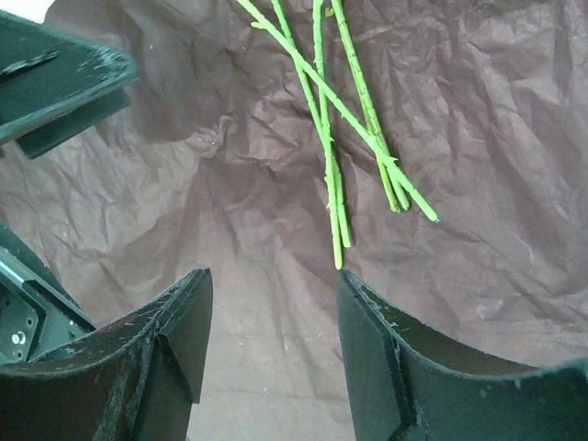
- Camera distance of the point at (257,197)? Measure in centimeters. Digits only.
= 30.3
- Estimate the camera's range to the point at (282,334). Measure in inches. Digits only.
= 11.7
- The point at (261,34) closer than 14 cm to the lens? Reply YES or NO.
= NO
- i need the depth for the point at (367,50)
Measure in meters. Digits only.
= 0.270
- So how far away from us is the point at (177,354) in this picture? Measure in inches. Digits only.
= 3.8
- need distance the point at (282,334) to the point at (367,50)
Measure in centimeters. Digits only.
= 21.1
